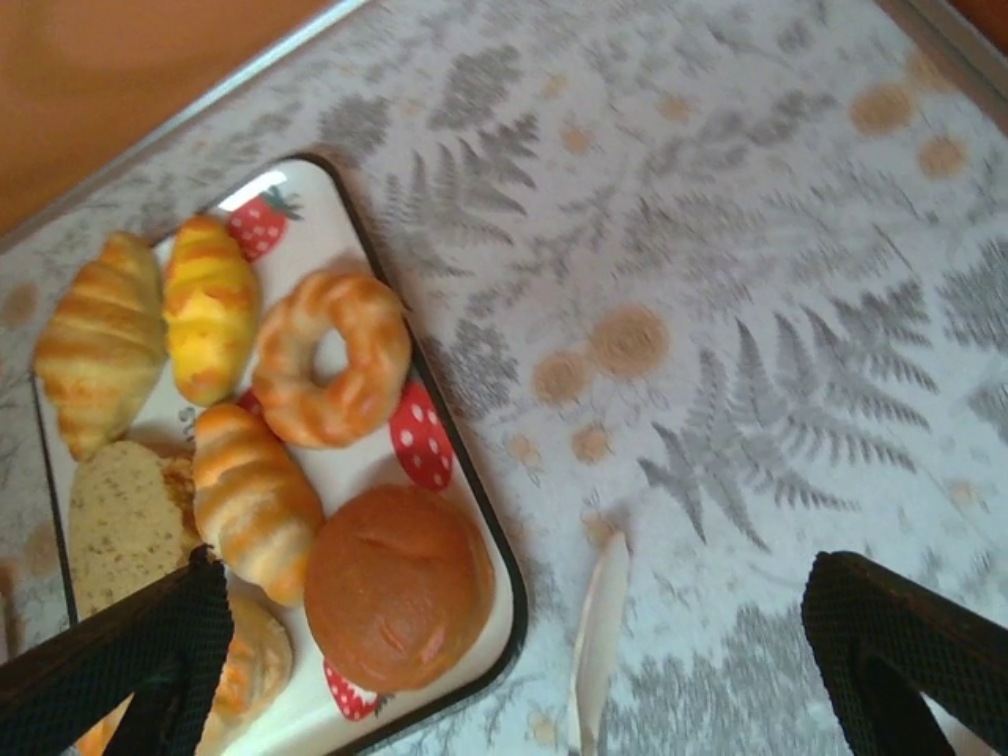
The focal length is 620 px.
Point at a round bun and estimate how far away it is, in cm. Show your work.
Position in the image: (400, 574)
Opposite edges: (325, 657), (467, 516)
Apparent span = sqrt((467 - 325)^2 + (657 - 516)^2) = 200 px
Actual span: about 9.0 cm
Depth = focal length * actual span / apparent span = 620 * 9.0 / 200 = 27.9 cm
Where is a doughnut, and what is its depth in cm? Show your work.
Position in the image: (312, 416)
Opposite edges: (322, 447), (342, 274)
Apparent span = sqrt((342 - 322)^2 + (447 - 274)^2) = 174 px
Actual span: about 9.6 cm
Depth = focal length * actual span / apparent span = 620 * 9.6 / 174 = 34.2 cm
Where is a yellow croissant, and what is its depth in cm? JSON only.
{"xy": [211, 287], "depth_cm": 36.9}
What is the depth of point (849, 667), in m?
0.087
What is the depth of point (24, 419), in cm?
44.5
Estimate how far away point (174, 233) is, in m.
0.429
